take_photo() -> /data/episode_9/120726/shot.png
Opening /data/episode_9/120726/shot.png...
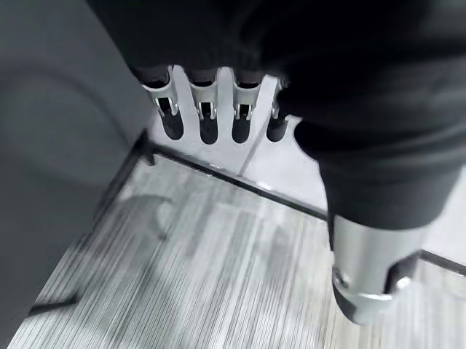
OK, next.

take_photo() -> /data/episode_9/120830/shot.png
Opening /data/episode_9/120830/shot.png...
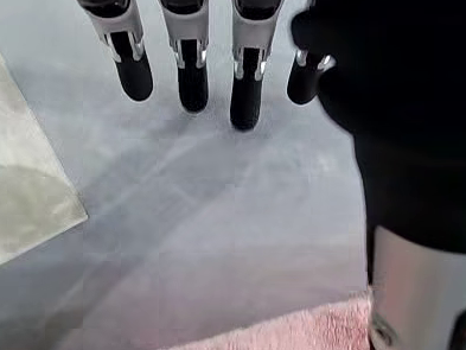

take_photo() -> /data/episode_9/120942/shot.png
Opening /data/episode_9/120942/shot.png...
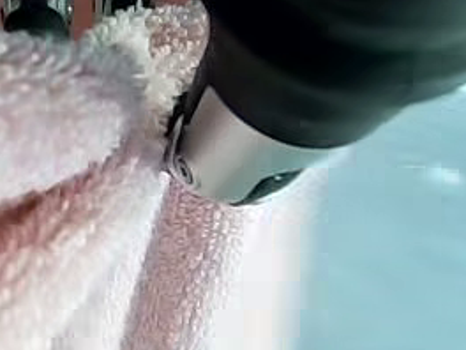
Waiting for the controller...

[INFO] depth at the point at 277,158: 94 millimeters
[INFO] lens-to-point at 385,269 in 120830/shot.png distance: 84 millimeters
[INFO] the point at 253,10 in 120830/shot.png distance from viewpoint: 125 millimeters
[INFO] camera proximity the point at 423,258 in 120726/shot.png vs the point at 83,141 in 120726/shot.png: the point at 83,141 in 120726/shot.png
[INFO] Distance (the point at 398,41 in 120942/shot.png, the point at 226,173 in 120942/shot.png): 42 millimeters
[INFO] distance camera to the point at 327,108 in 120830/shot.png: 75 millimeters
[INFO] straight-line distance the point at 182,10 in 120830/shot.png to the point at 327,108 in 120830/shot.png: 76 millimeters
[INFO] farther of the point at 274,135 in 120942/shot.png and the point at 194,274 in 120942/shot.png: the point at 194,274 in 120942/shot.png
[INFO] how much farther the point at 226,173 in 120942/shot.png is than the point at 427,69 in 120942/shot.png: 28 millimeters
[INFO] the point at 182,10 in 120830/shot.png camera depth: 126 millimeters
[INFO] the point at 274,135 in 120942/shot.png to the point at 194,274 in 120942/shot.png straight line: 67 millimeters
